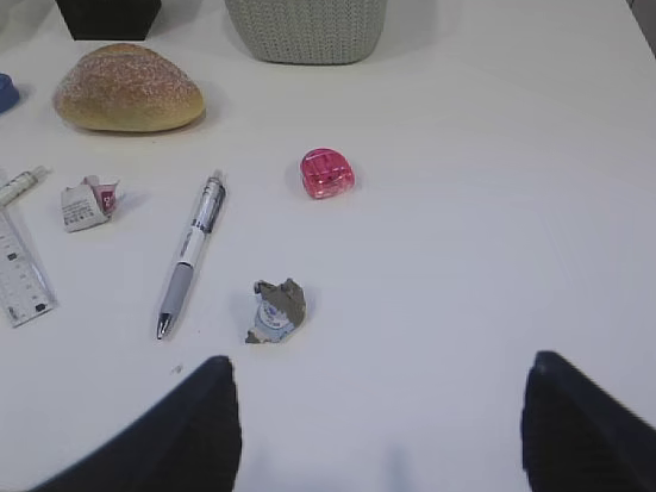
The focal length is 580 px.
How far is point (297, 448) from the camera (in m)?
0.332
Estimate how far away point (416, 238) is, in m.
0.425
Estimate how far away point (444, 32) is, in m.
0.590
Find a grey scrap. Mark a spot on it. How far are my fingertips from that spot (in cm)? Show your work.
Where the fingertips would meet: pixel (377, 370), depth ≈ 12.1 cm
Grey scrap: pixel (277, 309), depth ≈ 36.4 cm
Ahead = object depth − fingertip depth = 36.4 − 12.1 = 24.3 cm
Right of the fingertips ≈ -6.5 cm
Down from the fingertips ≈ 1.3 cm
Distance = √(ahead² + right² + down²) = √(24.3² + (-6.5)² + 1.3²) = 25.2 cm
